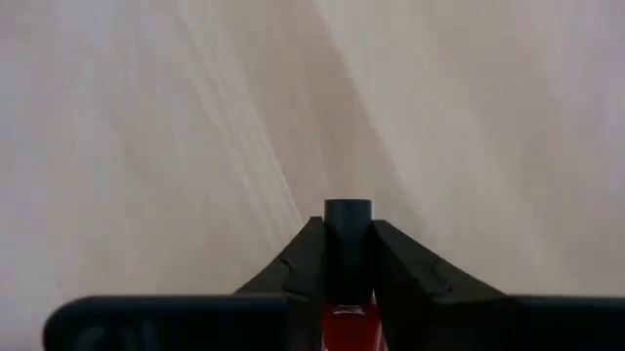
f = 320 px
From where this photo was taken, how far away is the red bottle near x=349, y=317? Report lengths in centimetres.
9.2 centimetres.
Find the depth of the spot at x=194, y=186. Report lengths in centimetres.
15.1 centimetres.
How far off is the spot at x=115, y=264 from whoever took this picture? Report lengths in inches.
5.5 inches.
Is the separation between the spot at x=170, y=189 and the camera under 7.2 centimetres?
Nope.
